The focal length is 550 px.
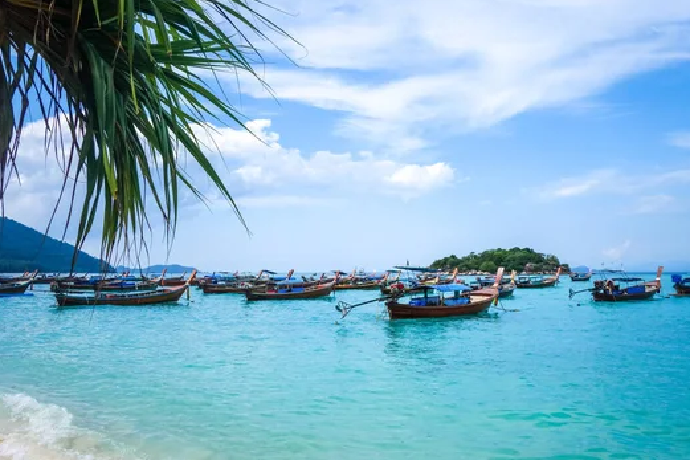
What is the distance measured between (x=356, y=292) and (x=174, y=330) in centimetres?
4210

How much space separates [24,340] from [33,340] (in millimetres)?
389

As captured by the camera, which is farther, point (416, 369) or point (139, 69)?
point (416, 369)

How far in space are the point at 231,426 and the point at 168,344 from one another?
12.0m

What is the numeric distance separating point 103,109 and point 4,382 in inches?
520

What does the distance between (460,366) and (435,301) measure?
12.4 m

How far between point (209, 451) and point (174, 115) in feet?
20.9

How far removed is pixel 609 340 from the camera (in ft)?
74.5

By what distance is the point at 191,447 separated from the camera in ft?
26.1

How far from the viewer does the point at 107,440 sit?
805cm

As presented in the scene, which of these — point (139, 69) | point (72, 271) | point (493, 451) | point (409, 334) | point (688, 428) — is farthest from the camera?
point (409, 334)

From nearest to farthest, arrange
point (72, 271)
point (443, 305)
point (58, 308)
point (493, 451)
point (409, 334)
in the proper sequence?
1. point (72, 271)
2. point (493, 451)
3. point (409, 334)
4. point (443, 305)
5. point (58, 308)

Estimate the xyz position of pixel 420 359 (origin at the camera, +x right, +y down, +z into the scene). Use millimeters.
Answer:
(2307, 3978, 16977)

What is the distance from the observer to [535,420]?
10.1m

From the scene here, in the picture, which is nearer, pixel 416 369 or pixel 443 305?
pixel 416 369

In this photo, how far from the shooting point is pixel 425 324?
27017 millimetres

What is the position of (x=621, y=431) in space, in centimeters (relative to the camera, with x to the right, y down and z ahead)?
(480, 350, 967)

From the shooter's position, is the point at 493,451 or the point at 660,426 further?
the point at 660,426

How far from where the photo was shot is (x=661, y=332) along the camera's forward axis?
2499cm

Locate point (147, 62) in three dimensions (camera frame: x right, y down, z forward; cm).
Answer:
(-98, -82, 272)

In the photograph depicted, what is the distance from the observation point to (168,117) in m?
2.85

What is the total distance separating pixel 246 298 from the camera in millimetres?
43083

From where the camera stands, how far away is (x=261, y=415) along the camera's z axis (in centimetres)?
1003
